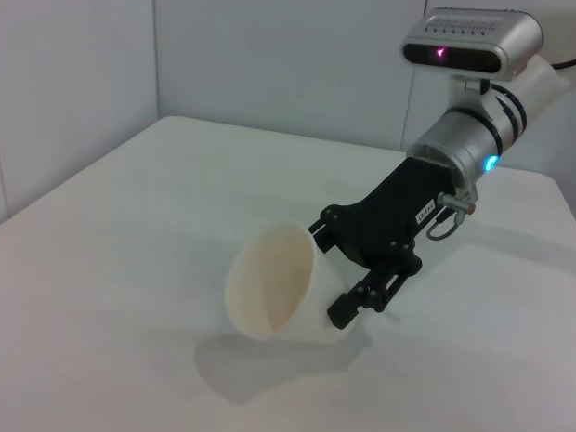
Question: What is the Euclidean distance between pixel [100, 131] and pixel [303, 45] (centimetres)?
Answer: 30.4

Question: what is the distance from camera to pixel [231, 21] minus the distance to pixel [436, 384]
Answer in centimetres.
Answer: 39.7

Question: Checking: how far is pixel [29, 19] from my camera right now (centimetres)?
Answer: 58.0

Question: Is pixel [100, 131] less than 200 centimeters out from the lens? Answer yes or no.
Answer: Yes.

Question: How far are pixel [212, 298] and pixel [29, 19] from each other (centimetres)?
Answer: 34.9

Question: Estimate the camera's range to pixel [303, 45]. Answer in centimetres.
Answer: 80.8

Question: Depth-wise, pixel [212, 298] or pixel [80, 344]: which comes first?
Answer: pixel [80, 344]

